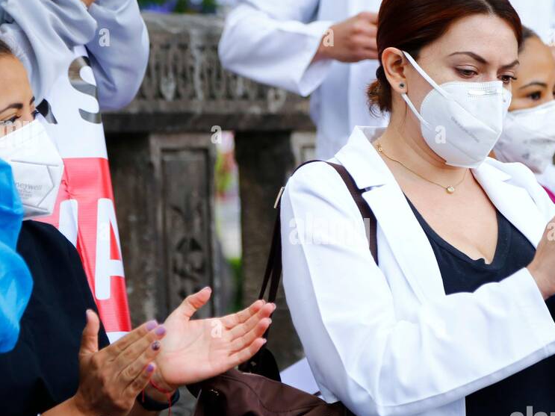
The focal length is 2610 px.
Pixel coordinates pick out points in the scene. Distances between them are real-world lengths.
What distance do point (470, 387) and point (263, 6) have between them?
2745 mm

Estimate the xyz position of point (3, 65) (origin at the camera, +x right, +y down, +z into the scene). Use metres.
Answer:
(-0.56, -0.29, 5.34)

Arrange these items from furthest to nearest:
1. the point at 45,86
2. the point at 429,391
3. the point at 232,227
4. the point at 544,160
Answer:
the point at 232,227, the point at 544,160, the point at 45,86, the point at 429,391

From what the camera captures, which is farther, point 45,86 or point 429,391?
point 45,86

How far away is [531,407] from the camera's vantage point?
5.52m

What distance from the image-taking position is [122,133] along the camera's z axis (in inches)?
330

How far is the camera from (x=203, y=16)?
9267mm

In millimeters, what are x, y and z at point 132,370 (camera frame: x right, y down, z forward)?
(-270, 302, 4864)

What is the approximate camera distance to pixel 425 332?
5210 mm

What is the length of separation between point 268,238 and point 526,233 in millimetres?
3300

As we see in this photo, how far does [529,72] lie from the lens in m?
7.44

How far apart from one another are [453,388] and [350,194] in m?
0.57

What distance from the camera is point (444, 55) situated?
576 cm

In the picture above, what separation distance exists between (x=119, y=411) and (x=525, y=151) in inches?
107

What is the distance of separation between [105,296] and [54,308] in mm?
1024

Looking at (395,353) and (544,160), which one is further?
(544,160)

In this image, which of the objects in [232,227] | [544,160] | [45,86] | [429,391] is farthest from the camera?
[232,227]

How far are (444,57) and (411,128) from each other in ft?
0.67

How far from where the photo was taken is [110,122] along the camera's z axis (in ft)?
26.7

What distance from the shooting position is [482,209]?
5919mm

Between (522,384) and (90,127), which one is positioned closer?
(522,384)

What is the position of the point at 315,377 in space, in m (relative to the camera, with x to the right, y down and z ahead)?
(0.08, 0.36, 5.54)

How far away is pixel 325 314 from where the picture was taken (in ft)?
17.3
